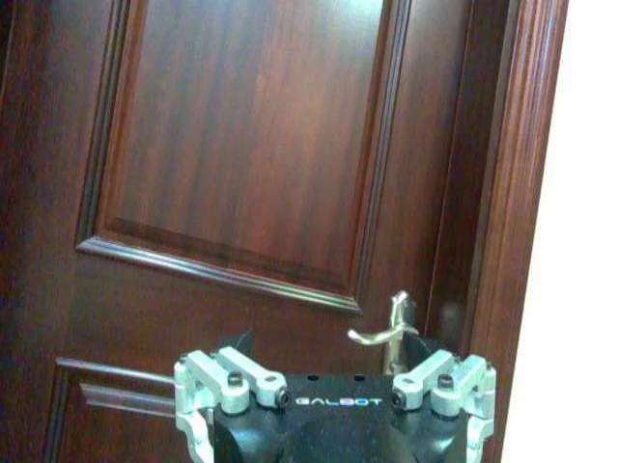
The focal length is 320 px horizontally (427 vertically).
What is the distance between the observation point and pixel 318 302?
52.0 cm

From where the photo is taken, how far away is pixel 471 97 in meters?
0.52

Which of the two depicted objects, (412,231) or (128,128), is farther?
(412,231)

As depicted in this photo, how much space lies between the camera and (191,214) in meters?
0.48

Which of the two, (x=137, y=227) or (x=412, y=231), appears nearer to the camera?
(x=137, y=227)

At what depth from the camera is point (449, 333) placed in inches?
19.09

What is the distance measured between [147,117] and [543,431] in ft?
2.30

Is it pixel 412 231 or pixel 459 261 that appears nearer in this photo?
pixel 459 261

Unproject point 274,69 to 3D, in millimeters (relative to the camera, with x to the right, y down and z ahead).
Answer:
(-60, -198, 496)

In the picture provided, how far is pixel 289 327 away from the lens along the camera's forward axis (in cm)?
51.3

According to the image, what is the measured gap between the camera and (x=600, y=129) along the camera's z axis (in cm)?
48.1

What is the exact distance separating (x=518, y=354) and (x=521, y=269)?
104 mm

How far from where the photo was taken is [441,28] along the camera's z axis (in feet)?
1.78

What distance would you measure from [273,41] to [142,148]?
0.769ft

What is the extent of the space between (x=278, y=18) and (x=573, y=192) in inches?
19.67

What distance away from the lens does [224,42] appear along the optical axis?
0.48 meters

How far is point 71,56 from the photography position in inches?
17.36

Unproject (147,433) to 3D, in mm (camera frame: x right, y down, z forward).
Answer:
(-254, 228, 479)

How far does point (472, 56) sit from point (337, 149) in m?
0.27

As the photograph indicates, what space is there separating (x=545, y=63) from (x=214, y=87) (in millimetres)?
486

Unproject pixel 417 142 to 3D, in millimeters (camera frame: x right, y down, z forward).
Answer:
(182, -122, 540)
